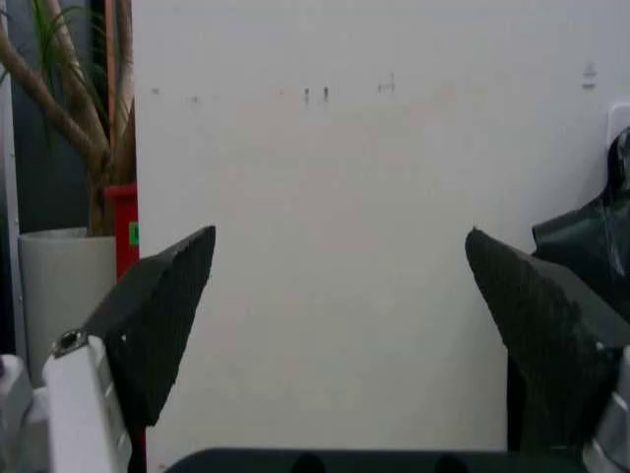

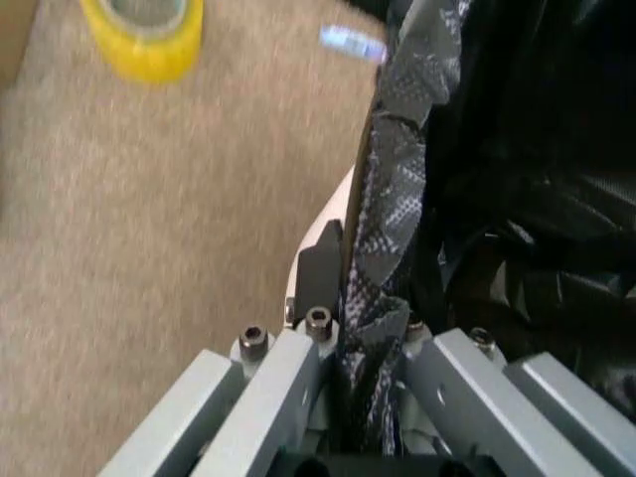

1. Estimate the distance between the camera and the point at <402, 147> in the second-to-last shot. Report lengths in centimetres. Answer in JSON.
{"estimate_cm": 49.1}
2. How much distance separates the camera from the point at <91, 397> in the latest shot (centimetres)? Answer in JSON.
{"estimate_cm": 29.5}
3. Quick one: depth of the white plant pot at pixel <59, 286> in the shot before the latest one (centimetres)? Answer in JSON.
{"estimate_cm": 76.0}
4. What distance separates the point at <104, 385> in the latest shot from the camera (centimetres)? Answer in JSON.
{"estimate_cm": 30.1}
